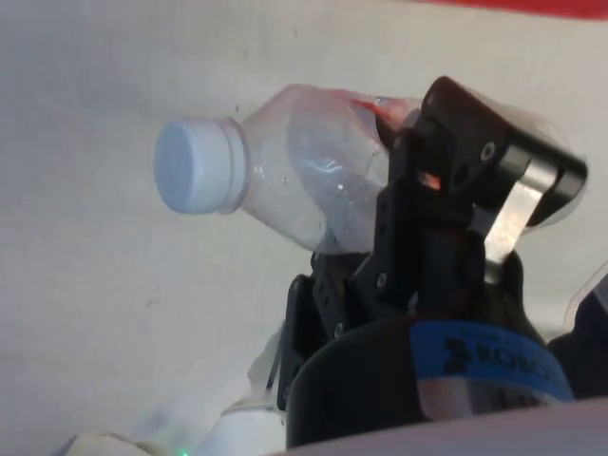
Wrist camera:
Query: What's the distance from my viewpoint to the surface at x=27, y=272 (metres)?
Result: 0.517 m.
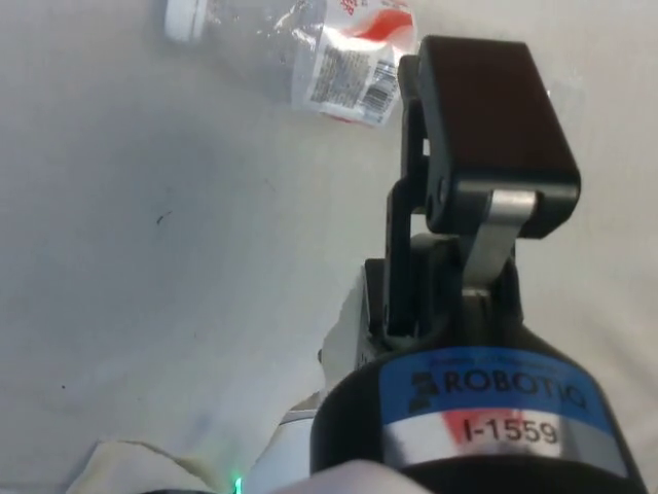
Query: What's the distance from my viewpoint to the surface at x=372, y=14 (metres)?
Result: 0.311 m.
